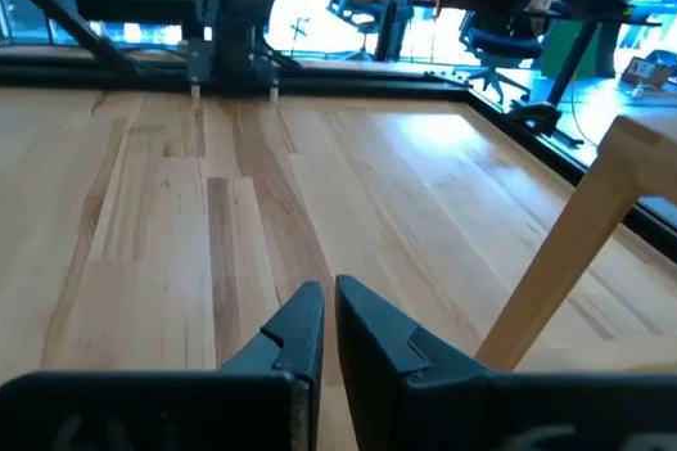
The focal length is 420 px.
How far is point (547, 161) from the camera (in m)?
0.508
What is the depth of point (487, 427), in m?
0.037
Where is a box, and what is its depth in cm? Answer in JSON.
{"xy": [645, 72], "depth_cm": 383.0}
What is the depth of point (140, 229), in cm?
33.2
